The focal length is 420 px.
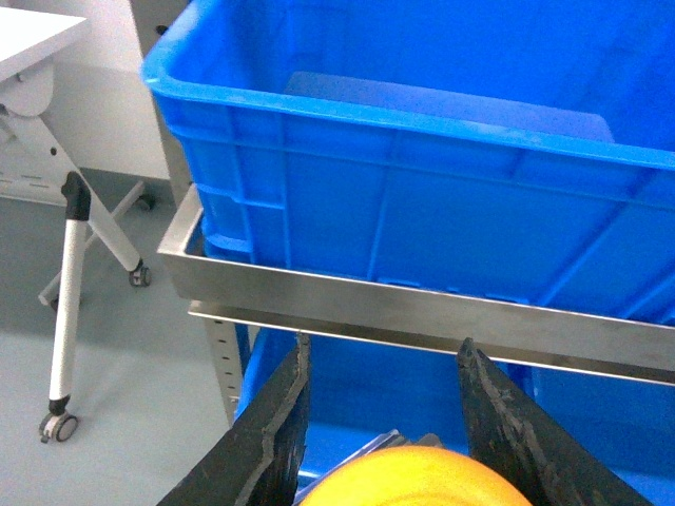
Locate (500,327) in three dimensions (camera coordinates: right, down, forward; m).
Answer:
(0.126, 0.051, 0.348)

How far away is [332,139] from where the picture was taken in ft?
0.74

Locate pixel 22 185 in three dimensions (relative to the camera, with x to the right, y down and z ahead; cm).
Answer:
(-72.8, -18.3, 95.3)

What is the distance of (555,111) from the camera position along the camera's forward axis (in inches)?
20.36

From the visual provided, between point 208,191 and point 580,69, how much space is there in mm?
448

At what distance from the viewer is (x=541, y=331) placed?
348 millimetres

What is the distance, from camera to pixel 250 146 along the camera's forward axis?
235mm

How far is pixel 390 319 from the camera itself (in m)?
0.36

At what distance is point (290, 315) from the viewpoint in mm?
387

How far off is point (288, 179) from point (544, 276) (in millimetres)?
194

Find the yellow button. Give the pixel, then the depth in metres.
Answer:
(417, 480), 0.063 metres

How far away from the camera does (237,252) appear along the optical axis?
0.33 metres

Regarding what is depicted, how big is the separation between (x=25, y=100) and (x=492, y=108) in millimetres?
771

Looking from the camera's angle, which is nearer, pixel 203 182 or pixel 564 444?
pixel 564 444

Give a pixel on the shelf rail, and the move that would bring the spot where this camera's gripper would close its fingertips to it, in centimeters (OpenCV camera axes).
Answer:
(422, 310), offset (5.2, 1.3, 24.0)

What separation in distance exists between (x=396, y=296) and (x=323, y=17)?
336mm

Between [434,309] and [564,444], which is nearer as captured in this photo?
[564,444]

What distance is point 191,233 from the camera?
0.34 m
